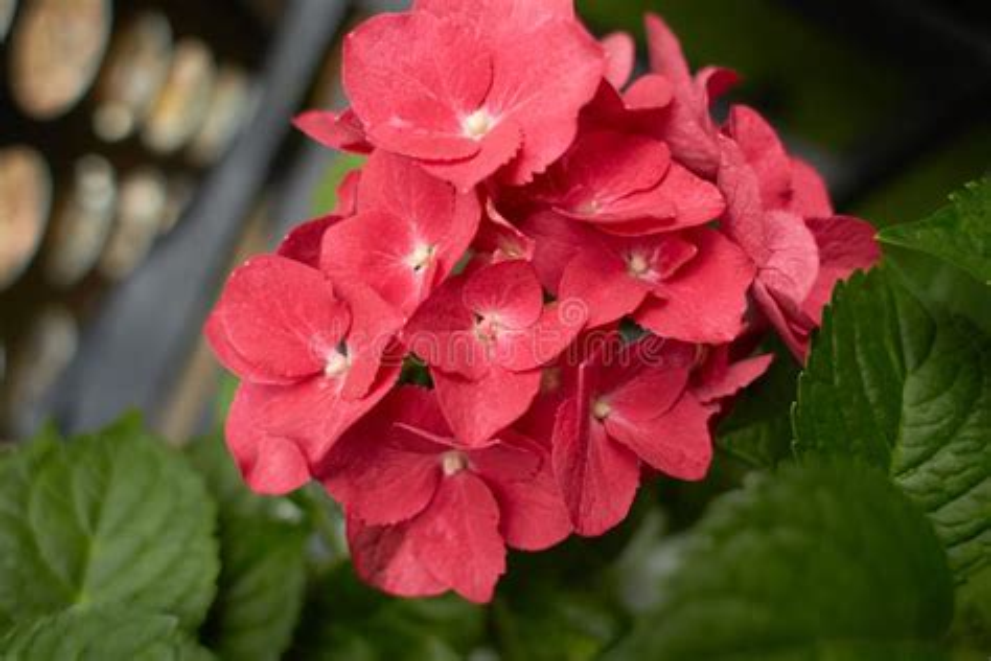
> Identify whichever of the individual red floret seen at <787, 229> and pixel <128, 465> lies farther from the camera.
pixel <128, 465>
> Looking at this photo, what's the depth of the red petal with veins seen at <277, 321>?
25.6 cm
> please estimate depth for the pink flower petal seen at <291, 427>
25.3 cm
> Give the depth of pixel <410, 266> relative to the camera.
25.1 cm
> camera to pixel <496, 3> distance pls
25.5 cm
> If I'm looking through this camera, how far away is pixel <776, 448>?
28.1 cm
